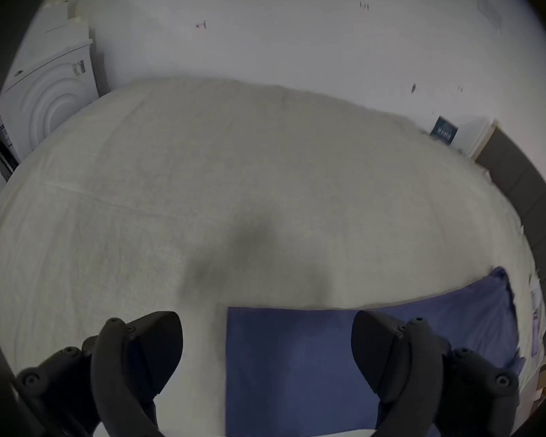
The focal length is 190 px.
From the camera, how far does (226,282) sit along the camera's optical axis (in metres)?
0.179

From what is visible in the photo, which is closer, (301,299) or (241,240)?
(301,299)

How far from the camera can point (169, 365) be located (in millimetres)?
67

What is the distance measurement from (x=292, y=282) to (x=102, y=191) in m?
0.305

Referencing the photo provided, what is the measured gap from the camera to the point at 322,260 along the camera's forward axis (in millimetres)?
206

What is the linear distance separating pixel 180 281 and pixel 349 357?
0.186 m

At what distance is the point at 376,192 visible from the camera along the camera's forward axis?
29.3 centimetres

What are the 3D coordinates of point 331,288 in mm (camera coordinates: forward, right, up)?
(189, 62, -73)

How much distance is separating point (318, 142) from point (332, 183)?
12.4cm

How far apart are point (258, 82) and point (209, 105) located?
0.436 metres

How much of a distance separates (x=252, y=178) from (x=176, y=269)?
0.159 metres

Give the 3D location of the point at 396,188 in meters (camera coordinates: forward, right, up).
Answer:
(0.312, 0.234, 0.057)

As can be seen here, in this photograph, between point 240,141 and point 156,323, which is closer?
point 156,323

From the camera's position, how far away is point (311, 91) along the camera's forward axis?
2.110 ft

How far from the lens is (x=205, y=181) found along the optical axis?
25.3 cm

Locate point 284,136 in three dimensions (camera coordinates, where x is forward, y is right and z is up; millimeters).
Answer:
(353, 23, 159)

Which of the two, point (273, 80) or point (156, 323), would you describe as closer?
point (156, 323)

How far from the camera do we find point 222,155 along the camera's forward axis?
0.292 meters

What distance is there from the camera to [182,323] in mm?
149

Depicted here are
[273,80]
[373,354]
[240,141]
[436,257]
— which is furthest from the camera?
[273,80]

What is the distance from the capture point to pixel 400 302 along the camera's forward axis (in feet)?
0.607

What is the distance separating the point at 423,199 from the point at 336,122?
0.297 meters

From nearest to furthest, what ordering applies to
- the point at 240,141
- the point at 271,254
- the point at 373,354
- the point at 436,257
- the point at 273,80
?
1. the point at 373,354
2. the point at 271,254
3. the point at 436,257
4. the point at 240,141
5. the point at 273,80
